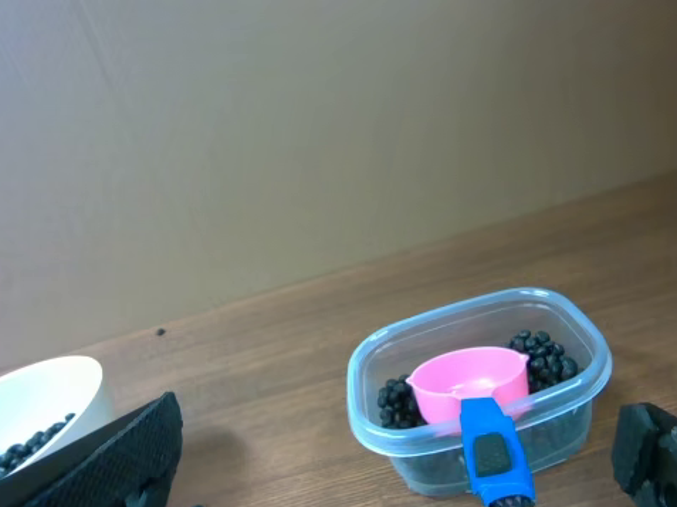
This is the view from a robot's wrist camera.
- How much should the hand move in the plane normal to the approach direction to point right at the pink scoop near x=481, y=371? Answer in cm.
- 5.2 centimetres to the right, then 13.7 centimetres down.
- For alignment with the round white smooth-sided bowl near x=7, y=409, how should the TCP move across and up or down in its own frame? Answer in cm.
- 31.9 centimetres to the left, then 19.2 centimetres down.
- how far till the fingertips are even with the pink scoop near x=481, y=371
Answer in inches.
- 7.4 inches.
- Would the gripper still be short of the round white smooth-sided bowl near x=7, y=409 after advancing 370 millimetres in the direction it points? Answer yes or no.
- No.
